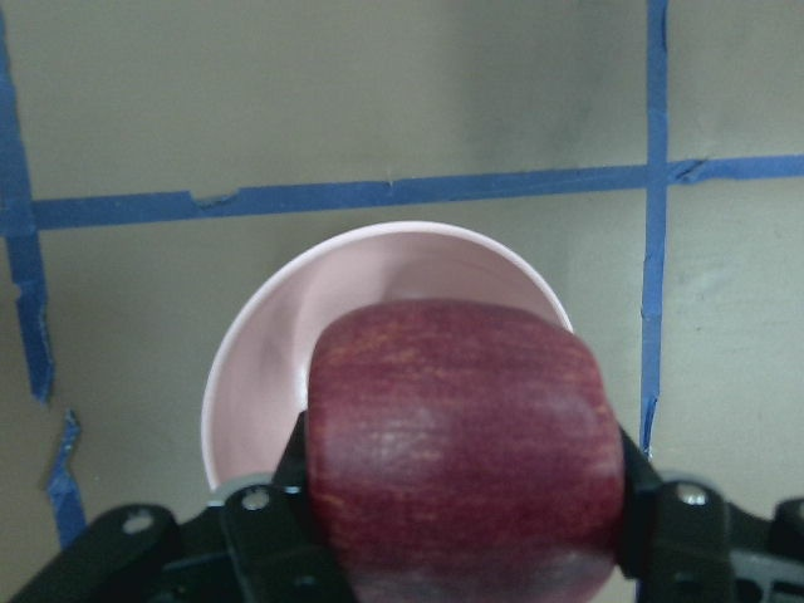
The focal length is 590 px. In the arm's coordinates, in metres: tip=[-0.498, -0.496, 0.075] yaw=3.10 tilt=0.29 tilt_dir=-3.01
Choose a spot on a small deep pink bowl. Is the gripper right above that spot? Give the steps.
Small deep pink bowl: pixel (392, 260)
Where the gripper would land: (454, 441)
Offset right in the image ≈ 0.000 m
Offset up in the image ≈ 0.043 m
Image right, in the arm's axes = (cos(yaw), sin(yaw)) = (cos(3.10), sin(3.10)) = (-0.999, 0.042)
Image up, in the arm's axes = (-sin(yaw), cos(yaw)) = (-0.042, -0.999)
Move = offset right * image right + offset up * image up = 0.000 * (-0.999, 0.042) + 0.043 * (-0.042, -0.999) = (-0.002, -0.043) m
Goal = tip + move = (-0.498, -0.496) + (-0.002, -0.043) = (-0.500, -0.539) m
Distance to move = sqrt((-0.002)^2 + (-0.043)^2) = 0.043 m
Lined up (within 0.02 m)? 0.043 >= 0.02, so no
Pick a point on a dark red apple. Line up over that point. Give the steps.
Dark red apple: pixel (465, 446)
Where the gripper would land: (454, 441)
Offset right in the image ≈ -0.012 m
Offset up in the image ≈ 0.019 m
Image right, in the arm's axes = (cos(yaw), sin(yaw)) = (cos(3.10), sin(3.10)) = (-0.999, 0.042)
Image up, in the arm's axes = (-sin(yaw), cos(yaw)) = (-0.042, -0.999)
Move = offset right * image right + offset up * image up = -0.012 * (-0.999, 0.042) + 0.019 * (-0.042, -0.999) = (0.011, -0.019) m
Goal = tip + move = (-0.498, -0.496) + (0.011, -0.019) = (-0.487, -0.515) m
Distance to move = sqrt(0.011^2 + (-0.019)^2) = 0.022 m
Lined up to begin with (within 0.02 m)? 0.022 >= 0.02, so no
